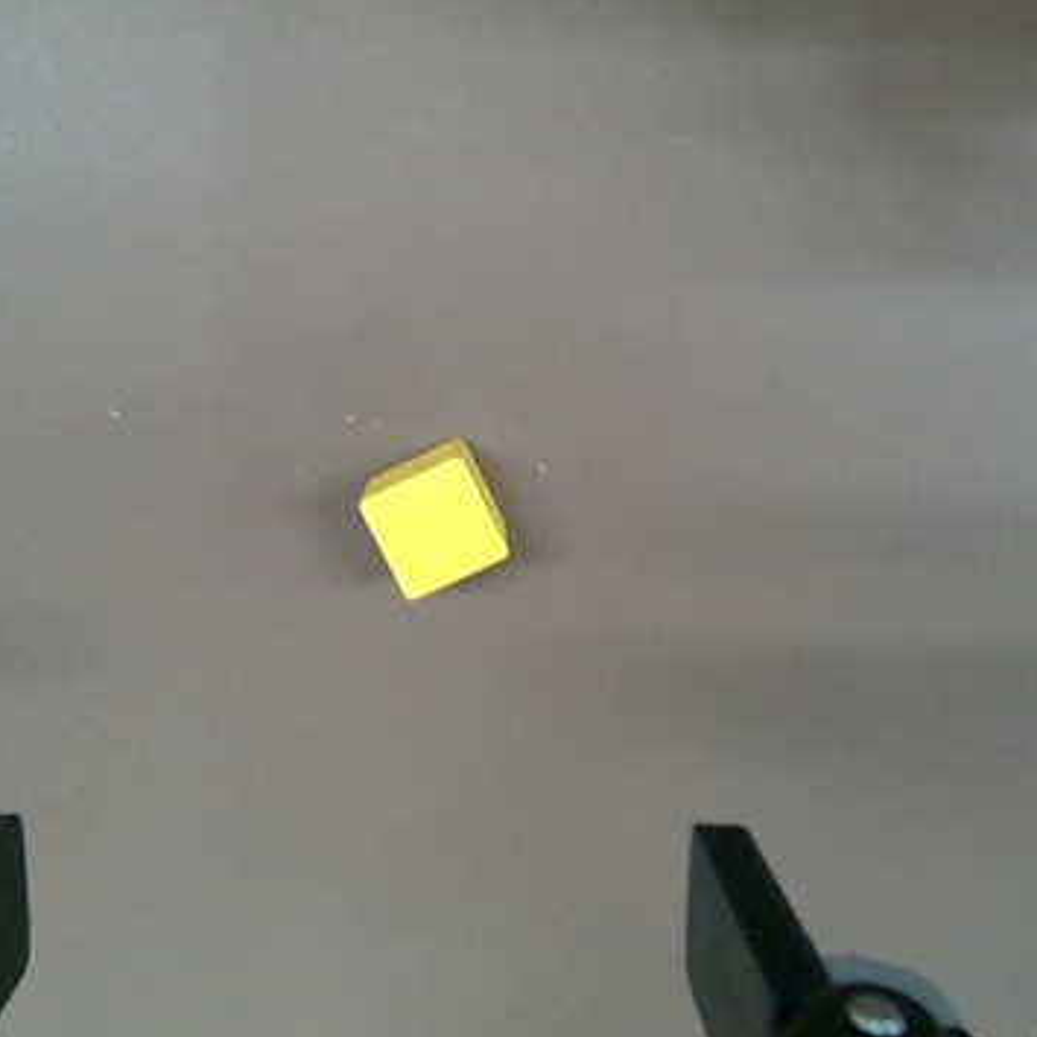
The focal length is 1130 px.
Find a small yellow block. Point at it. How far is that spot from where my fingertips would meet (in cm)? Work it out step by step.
Where the fingertips would meet: at (368, 851), depth ≈ 16.4 cm
Small yellow block: at (436, 527), depth ≈ 48.0 cm
Ahead = object depth − fingertip depth = 48.0 − 16.4 = 31.6 cm
Right of the fingertips ≈ 0.8 cm
Down from the fingertips ≈ -2.3 cm
Straight-line distance = √(ahead² + right² + down²) = √(31.6² + 0.8² + (-2.3)²) = 31.7 cm
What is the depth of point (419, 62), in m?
0.495
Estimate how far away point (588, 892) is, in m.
0.562
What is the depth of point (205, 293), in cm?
51.6
